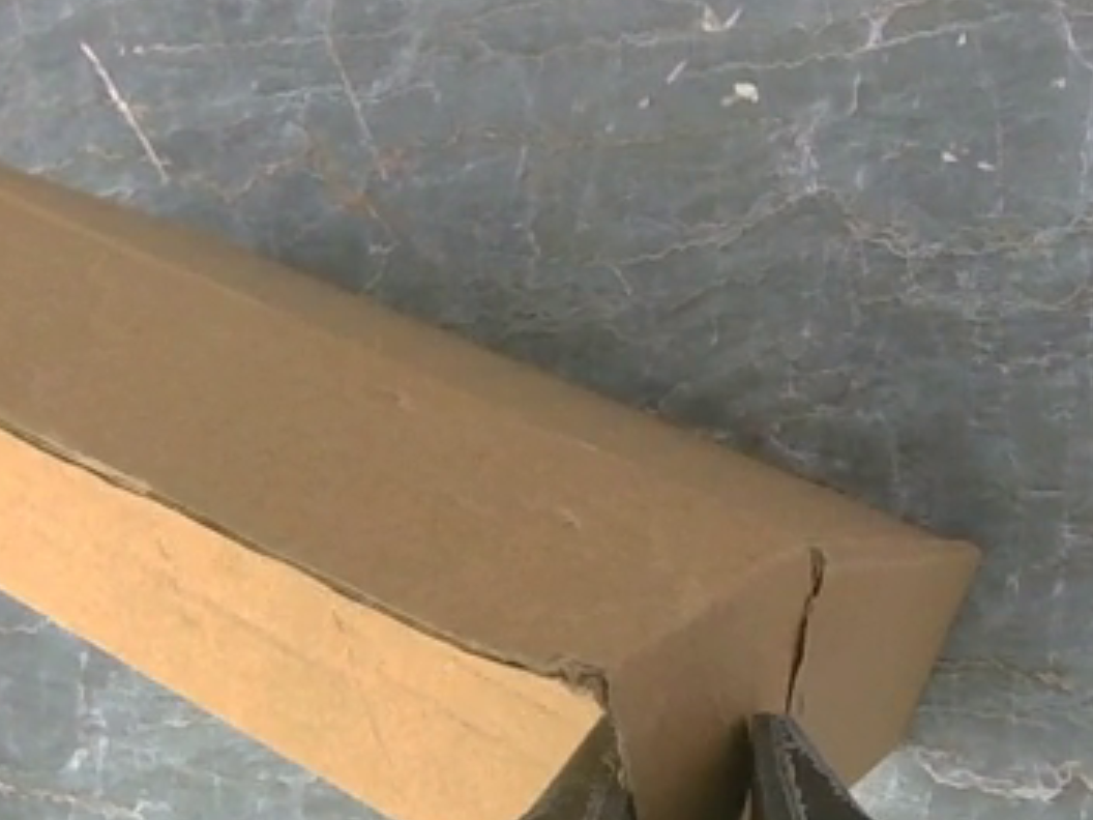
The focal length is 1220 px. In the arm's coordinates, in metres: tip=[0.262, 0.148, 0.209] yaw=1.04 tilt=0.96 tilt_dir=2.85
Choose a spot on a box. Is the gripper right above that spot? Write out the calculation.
Box: at (399, 551)
Where the gripper would land: (707, 736)
Gap right in the picture ~ -0.042 m
Gap up in the picture ~ 0.024 m
Picture right, in the arm's axes = (cos(yaw), sin(yaw)) = (cos(1.04), sin(1.04)) = (0.506, 0.862)
Picture up, in the arm's axes = (-sin(yaw), cos(yaw)) = (-0.862, 0.506)
Move = gap right * picture right + gap up * picture up = -0.042 * (0.506, 0.862) + 0.024 * (-0.862, 0.506) = (-0.042, -0.024) m
Target = tip + move = (0.262, 0.148) + (-0.042, -0.024) = (0.220, 0.124) m
Length of the move = sqrt((-0.042)**2 + (-0.024)**2) = 0.048 m
Lined up (within 0.02 m)? 0.048 >= 0.02, so no
